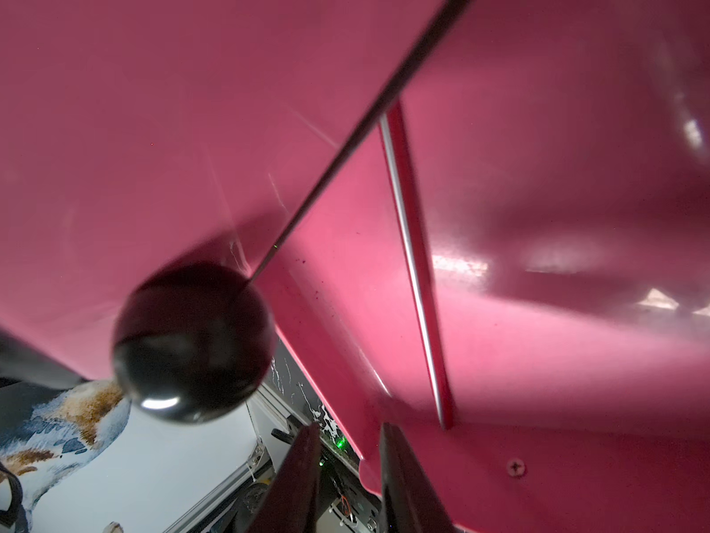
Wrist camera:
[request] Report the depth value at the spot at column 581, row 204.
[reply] Approximately 7.5 centimetres
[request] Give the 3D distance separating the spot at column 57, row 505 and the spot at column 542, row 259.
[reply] Approximately 74.2 centimetres
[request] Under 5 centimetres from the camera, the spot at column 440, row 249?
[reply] No
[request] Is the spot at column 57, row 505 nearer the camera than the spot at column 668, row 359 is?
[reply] No
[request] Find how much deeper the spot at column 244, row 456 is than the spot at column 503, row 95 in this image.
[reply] Approximately 64.2 centimetres
